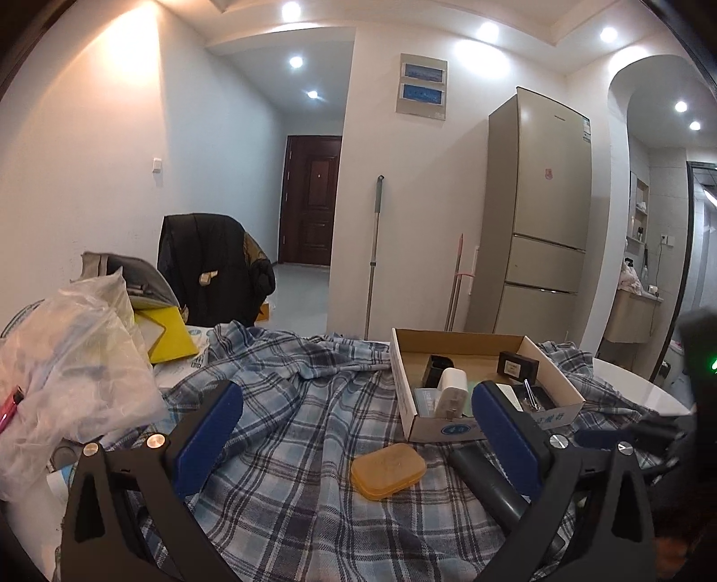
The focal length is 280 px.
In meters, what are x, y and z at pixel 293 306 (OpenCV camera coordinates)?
(-0.638, 0.038, 2.664)

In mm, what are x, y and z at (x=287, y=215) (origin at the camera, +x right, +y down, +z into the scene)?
(-1151, -1408, 4204)

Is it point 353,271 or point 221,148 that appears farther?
point 221,148

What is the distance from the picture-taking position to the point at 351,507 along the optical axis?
17.0cm

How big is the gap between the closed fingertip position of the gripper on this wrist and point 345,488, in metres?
0.128

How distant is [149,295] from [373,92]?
1747 millimetres

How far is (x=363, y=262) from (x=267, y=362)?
4.762ft

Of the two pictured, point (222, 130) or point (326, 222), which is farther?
point (326, 222)

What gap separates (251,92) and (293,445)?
11.484 feet

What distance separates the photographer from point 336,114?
134.84 inches

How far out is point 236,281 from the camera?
4.287 feet

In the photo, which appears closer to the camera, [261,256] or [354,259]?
[261,256]

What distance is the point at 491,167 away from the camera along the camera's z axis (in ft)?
4.679

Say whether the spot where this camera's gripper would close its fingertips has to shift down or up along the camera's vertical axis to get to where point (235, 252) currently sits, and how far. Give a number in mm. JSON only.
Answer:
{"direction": "up", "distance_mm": 291}

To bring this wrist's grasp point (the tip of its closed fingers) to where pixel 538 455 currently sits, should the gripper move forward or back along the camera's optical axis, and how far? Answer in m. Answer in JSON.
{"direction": "back", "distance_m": 0.071}

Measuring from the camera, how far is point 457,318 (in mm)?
1804

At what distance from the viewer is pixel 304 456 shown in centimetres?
21.9

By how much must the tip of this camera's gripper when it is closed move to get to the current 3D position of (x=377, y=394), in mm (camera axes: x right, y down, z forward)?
(25, 79, 197)

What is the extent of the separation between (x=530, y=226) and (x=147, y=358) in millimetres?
1490

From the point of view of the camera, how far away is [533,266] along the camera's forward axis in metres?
1.204

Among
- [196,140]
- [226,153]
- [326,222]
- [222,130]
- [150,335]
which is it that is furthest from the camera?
[326,222]

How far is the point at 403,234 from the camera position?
1.673 meters

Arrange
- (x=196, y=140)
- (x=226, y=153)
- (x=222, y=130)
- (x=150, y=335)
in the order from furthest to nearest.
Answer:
(x=226, y=153) > (x=222, y=130) > (x=196, y=140) > (x=150, y=335)

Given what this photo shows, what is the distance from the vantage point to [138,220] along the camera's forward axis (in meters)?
1.302

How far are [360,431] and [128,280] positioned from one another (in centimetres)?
46.8

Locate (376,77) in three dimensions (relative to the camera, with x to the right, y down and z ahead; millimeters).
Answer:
(121, -1477, 1360)

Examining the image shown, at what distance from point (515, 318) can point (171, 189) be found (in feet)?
7.949
